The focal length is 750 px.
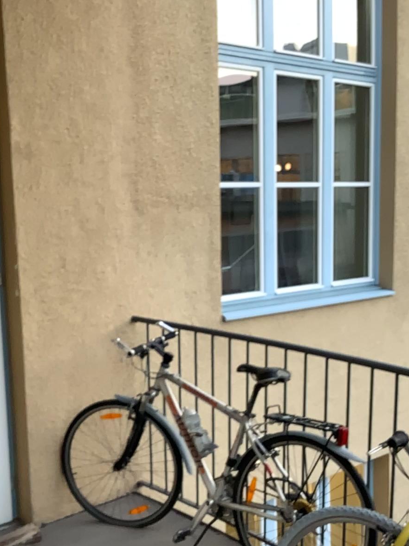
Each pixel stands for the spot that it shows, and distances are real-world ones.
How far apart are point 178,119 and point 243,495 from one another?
214cm

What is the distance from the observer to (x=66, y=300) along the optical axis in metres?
3.90

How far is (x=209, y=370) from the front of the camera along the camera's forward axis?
426 centimetres

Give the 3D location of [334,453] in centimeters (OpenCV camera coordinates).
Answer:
(52, 72, 296)

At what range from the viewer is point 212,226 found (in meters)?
4.51

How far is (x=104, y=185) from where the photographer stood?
403cm

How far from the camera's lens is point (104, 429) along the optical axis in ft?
13.1

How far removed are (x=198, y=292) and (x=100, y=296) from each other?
0.69m

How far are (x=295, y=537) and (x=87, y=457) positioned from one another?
164 centimetres

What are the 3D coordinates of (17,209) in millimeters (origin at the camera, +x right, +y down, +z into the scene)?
(-923, -313, 3676)

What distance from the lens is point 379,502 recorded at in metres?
2.58

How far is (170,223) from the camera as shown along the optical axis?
4.35 metres

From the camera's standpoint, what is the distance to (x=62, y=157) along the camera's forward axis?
3.86 meters

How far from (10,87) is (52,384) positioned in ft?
4.91

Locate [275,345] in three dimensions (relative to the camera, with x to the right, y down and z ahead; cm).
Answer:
(30, 31, 318)

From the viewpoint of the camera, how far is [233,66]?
16.0ft
